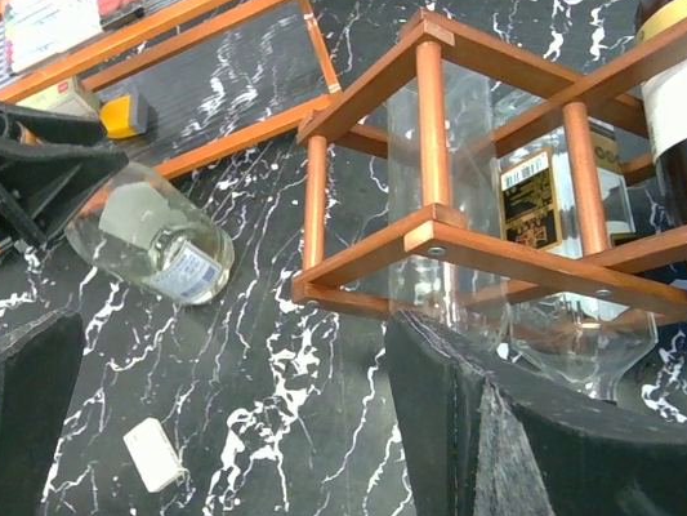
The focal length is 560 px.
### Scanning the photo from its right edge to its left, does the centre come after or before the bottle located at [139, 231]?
before

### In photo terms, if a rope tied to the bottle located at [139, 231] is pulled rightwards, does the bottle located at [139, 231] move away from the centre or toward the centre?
toward the centre

